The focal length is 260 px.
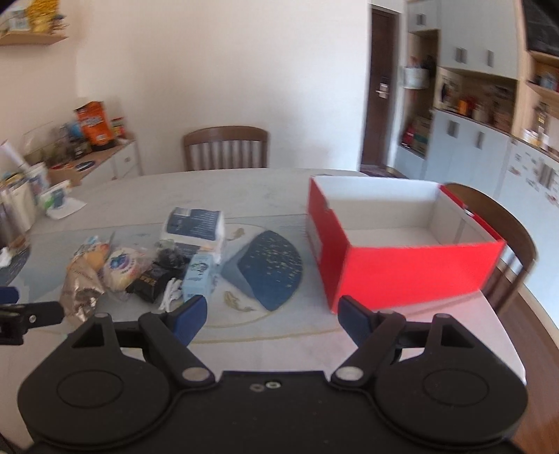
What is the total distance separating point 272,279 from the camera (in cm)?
37.6

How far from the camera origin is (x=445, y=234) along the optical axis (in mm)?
429

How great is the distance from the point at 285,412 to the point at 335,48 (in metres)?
1.484

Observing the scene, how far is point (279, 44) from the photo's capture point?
3.408ft

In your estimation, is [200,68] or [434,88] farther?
[434,88]

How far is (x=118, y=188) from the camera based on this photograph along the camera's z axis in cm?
66.6

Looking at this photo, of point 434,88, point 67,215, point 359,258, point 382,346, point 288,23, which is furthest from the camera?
point 434,88

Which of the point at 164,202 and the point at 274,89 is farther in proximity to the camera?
the point at 274,89

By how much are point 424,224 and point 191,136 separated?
3.708 ft

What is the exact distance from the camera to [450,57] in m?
1.527

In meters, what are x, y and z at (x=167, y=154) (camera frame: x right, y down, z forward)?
(-0.582, -0.462, 1.285)

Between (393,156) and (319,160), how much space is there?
2.019 metres

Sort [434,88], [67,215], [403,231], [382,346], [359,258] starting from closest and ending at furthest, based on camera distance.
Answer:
[382,346]
[359,258]
[403,231]
[67,215]
[434,88]

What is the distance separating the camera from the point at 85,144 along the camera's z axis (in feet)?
3.171

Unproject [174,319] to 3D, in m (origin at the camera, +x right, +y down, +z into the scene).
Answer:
(-0.039, 0.032, 0.095)

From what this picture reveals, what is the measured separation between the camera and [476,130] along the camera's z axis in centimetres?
152.1

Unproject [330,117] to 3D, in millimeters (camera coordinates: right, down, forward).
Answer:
(310, -663, 1290)

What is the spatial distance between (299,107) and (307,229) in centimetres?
102.9

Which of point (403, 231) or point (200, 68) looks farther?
point (200, 68)

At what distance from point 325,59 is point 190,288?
1323mm

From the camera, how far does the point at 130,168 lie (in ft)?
3.833

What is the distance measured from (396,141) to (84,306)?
331.5 cm

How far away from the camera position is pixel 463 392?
4.0 cm
